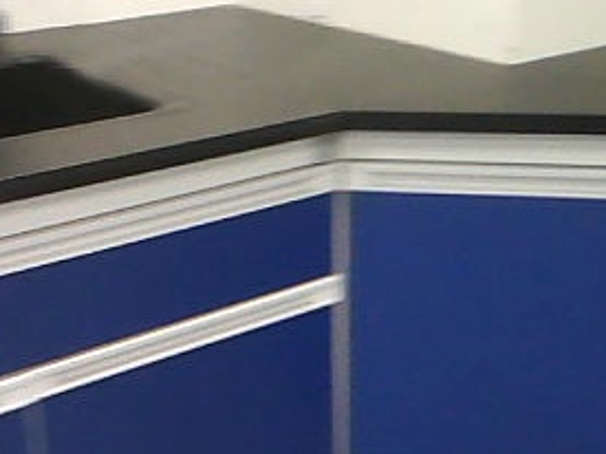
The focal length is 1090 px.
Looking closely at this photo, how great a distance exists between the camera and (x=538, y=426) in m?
1.311

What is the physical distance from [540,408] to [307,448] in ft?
0.962

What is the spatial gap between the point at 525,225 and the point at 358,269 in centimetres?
20.5

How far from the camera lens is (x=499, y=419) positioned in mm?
1320

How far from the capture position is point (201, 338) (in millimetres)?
1220

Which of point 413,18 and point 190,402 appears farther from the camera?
point 413,18

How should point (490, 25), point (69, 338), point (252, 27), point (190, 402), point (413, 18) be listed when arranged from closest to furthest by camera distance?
point (69, 338), point (190, 402), point (490, 25), point (413, 18), point (252, 27)

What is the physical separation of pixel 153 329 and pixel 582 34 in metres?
0.701

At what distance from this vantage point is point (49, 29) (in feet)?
5.652

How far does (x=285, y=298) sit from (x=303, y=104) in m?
0.226

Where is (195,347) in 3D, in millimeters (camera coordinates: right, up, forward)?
(-122, -135, 1215)

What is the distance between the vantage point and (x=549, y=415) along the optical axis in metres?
1.301

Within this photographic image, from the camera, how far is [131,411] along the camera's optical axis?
1192 mm

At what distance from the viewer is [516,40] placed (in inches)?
54.58

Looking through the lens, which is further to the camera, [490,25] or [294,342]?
[490,25]

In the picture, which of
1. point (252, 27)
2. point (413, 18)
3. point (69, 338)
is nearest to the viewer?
point (69, 338)

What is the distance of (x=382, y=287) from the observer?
4.248 ft

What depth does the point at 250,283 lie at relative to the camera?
48.61 inches

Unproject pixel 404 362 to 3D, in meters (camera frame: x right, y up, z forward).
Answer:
(0.123, -0.167, 1.324)

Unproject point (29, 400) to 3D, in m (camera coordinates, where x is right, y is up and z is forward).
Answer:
(-0.281, -0.178, 1.117)

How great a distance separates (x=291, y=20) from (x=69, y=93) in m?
0.434

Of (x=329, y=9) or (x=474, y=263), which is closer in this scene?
(x=474, y=263)

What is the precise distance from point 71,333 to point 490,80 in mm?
576
